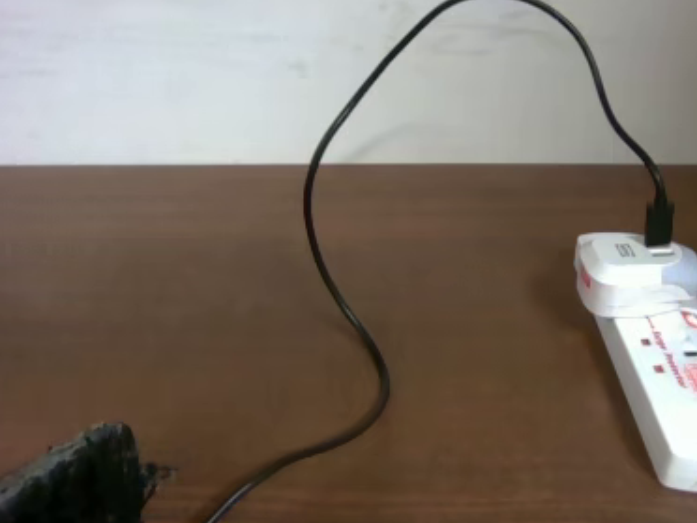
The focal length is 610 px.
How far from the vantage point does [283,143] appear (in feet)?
2.01

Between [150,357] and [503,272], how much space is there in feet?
0.79

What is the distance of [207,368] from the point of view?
1.227 ft

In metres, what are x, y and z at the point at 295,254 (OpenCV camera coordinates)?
(-0.039, -0.006, 0.476)

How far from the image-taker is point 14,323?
0.42m

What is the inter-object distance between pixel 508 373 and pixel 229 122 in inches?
15.22

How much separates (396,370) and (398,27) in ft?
1.08

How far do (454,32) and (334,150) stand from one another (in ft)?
0.54

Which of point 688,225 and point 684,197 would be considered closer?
point 688,225

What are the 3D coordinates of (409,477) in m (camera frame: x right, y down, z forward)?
(0.030, 0.103, 0.295)

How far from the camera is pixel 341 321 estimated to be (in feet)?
1.31

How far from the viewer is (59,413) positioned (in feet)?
1.15

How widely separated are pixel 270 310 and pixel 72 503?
33.2cm

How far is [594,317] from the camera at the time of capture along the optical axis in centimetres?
36.2

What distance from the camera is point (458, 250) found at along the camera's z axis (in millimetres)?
467

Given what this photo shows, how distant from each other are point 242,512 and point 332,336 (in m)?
0.13

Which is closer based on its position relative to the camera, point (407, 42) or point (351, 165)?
point (407, 42)

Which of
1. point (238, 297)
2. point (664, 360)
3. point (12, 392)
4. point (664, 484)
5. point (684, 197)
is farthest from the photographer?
point (684, 197)

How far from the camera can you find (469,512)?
0.28 meters

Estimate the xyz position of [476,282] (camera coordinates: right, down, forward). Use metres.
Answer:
(0.092, 0.014, 0.428)

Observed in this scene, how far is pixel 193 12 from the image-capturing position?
1.814 feet

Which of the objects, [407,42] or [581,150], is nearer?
[407,42]

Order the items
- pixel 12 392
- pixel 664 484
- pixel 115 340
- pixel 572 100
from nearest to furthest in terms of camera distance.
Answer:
1. pixel 664 484
2. pixel 12 392
3. pixel 115 340
4. pixel 572 100
